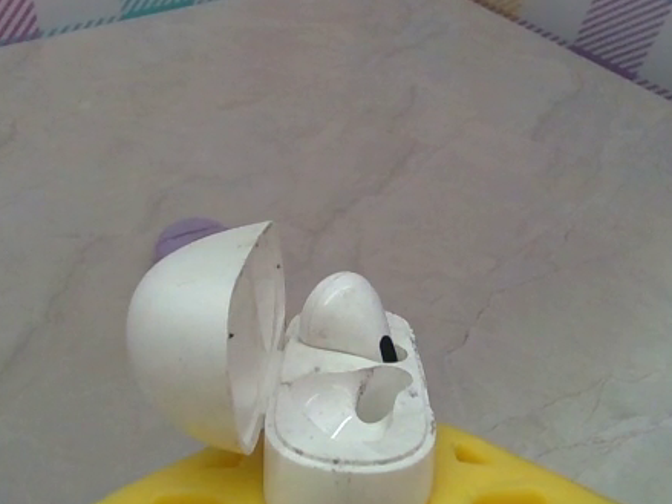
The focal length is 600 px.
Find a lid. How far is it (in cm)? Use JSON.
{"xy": [208, 307], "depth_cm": 6.5}
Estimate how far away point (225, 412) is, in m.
0.064
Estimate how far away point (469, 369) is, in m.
0.350
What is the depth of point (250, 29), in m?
0.624
